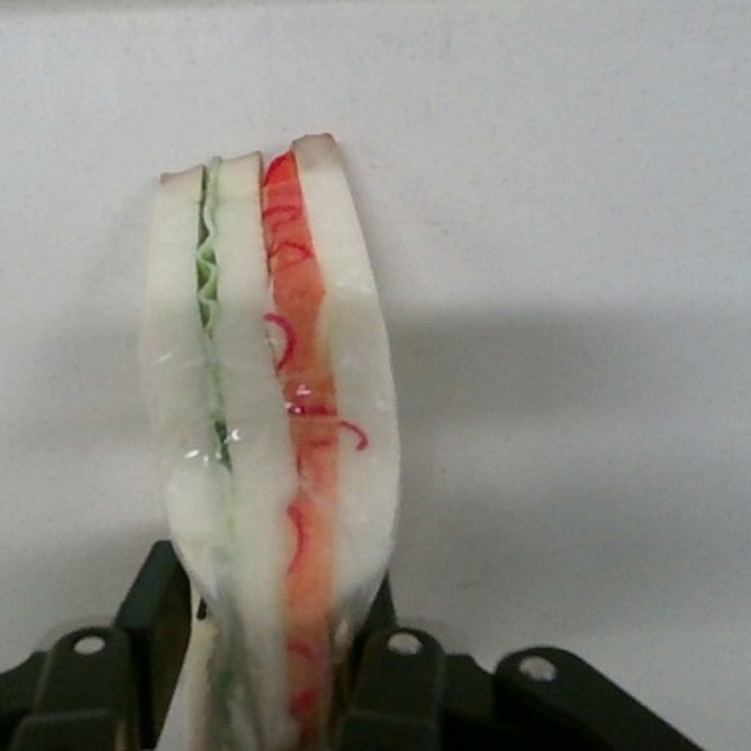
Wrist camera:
[request] fingertips—the triangular white-bread sandwich at (270,446) distance?
(A) 4.1 centimetres
(B) 2.9 centimetres
[reply] A
